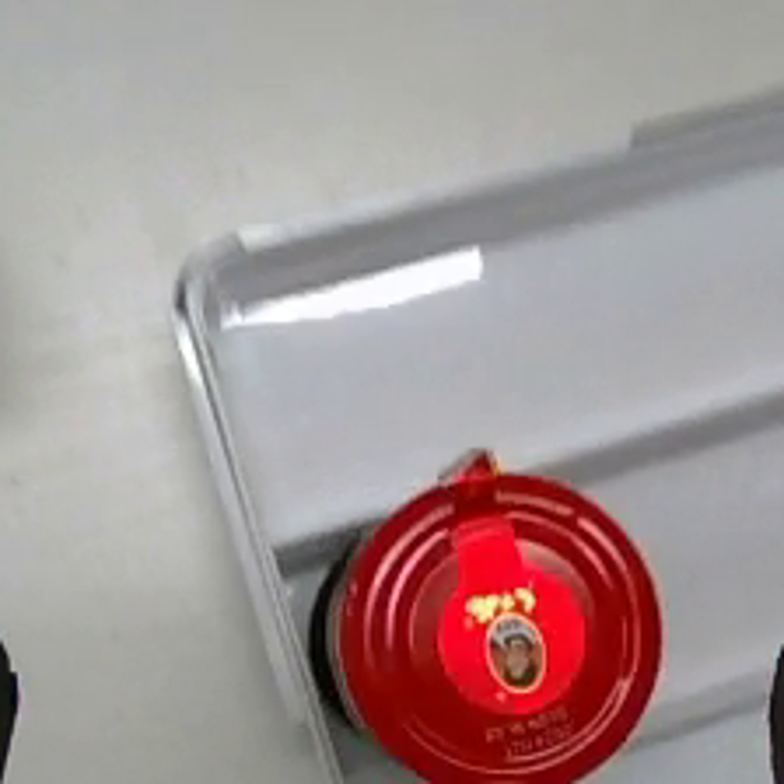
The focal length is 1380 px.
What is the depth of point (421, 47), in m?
0.438
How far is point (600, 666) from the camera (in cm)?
27.9
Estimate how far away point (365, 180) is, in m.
0.432
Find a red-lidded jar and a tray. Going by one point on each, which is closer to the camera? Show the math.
Red-lidded jar: at (484, 635), depth ≈ 27.4 cm
Tray: at (673, 327), depth ≈ 43.0 cm
Depths: 27.4 < 43.0
Answer: red-lidded jar
